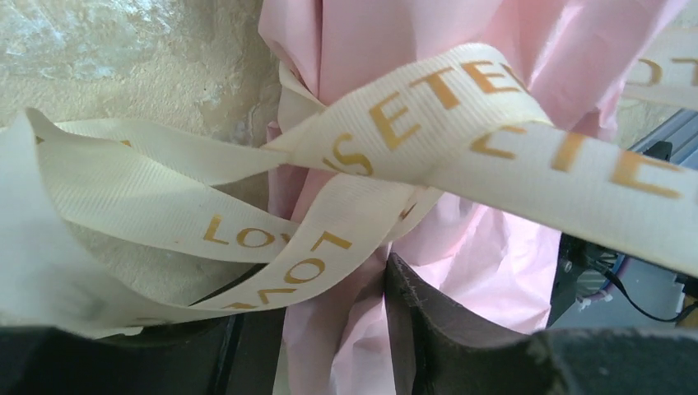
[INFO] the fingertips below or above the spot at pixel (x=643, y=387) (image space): above
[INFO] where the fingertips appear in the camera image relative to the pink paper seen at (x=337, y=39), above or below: below
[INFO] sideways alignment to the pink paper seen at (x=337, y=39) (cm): 0.4 right
